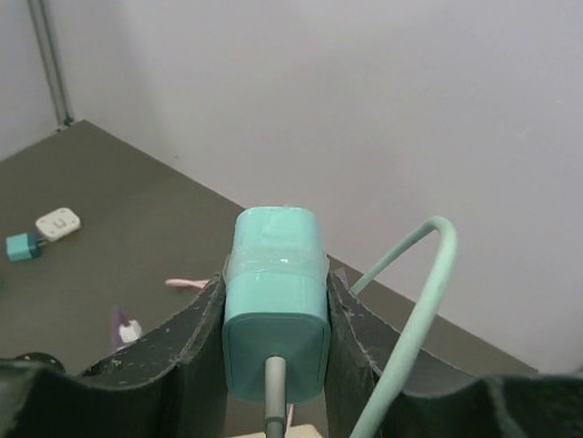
Where along the depth axis is pixel x=452, y=323, counting from the camera?
Answer: Approximately 81.8 cm.
Depth reading at the plug @ x=277, y=285?
Answer: About 11.6 cm.
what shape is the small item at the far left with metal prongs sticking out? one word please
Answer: cube
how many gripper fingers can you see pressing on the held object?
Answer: there are two fingers holding it.
Under 120 cm from the camera, pixel x=48, y=249?
Answer: yes
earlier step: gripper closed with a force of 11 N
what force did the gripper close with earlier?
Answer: 11 N
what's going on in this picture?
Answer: a black gripper is holding a teal charger-like block with a pale green cable, above a dark grey table with a few small items on it and a plain light wall behind.
Estimate depth: pixel x=566, y=160.
Answer: Depth: 55.6 cm.
